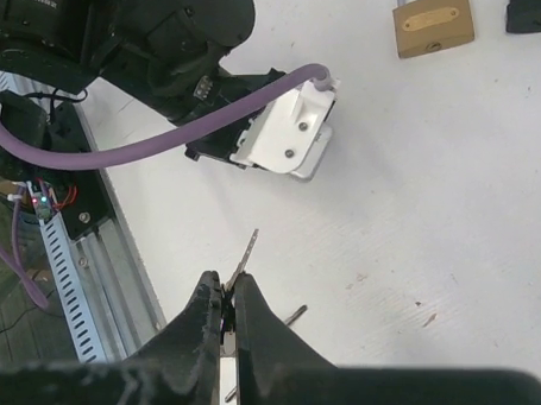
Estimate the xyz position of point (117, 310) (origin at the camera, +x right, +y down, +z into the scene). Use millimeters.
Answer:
(-178, 125, 518)

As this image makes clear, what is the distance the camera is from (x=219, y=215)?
49.9cm

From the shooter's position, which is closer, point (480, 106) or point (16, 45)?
point (16, 45)

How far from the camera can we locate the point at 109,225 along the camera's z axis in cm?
55.4

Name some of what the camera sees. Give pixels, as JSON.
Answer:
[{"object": "thin silver key", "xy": [247, 252]}]

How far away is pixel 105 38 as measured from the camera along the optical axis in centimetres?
27.4

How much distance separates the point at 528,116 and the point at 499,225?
0.097m

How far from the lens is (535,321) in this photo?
37.1cm

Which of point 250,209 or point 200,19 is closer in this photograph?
point 200,19

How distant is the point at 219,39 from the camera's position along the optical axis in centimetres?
27.1

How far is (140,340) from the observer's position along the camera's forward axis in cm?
49.7

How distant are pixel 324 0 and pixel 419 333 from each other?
0.361 meters

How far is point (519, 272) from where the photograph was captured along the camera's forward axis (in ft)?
1.262

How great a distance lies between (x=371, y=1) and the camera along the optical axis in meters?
0.501

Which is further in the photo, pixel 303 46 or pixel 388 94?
pixel 303 46

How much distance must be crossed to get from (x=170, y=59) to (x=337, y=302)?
261mm

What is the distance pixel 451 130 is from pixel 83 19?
32.1 cm

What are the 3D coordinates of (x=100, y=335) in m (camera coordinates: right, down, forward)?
(-0.198, 0.155, 0.516)
